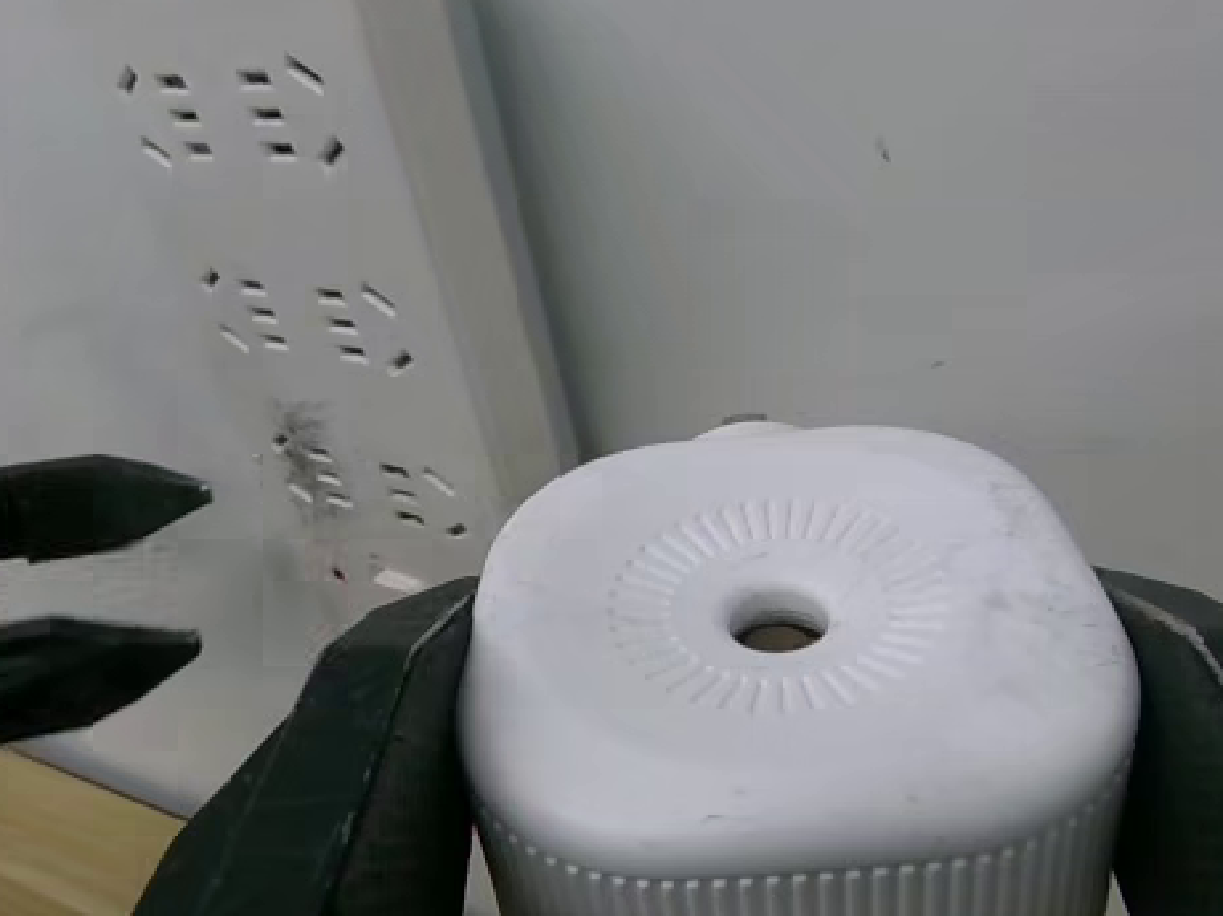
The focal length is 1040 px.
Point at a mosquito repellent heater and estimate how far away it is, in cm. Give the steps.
Position in the image: (802, 694)
Edges: (473, 779), (1123, 779)
Span in pixels = 1123 - 473 = 650 px
Actual span ~ 4.7 cm
Distance from the camera = focal length * actual span / span in pixels = 1040 * 4.7 / 650 = 7.5 cm
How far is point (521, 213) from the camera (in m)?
0.216
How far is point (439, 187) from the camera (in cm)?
18.1
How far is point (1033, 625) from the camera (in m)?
0.082
